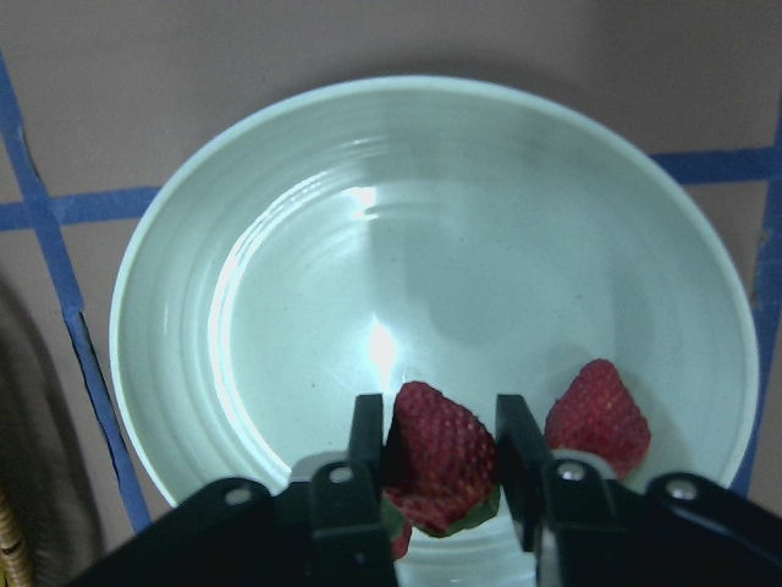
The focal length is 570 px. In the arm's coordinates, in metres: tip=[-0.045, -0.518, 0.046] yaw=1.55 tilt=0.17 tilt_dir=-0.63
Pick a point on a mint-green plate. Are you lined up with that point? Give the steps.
Mint-green plate: pixel (457, 235)
Where the gripper would land: (441, 430)
Error right in the picture ~ 0.003 m
Error up in the picture ~ 0.046 m
Picture right, in the arm's axes = (cos(yaw), sin(yaw)) = (cos(1.55), sin(1.55)) = (0.021, 1.000)
Picture up, in the arm's axes = (-sin(yaw), cos(yaw)) = (-1.000, 0.021)
Move = error right * picture right + error up * picture up = 0.003 * (0.021, 1.000) + 0.046 * (-1.000, 0.021) = (-0.046, 0.004) m
New position = tip + move = (-0.045, -0.518) + (-0.046, 0.004) = (-0.091, -0.514) m
Length of the move = sqrt((-0.046)**2 + 0.004**2) = 0.046 m
Lined up (within 0.02 m)? 0.046 >= 0.02, so no
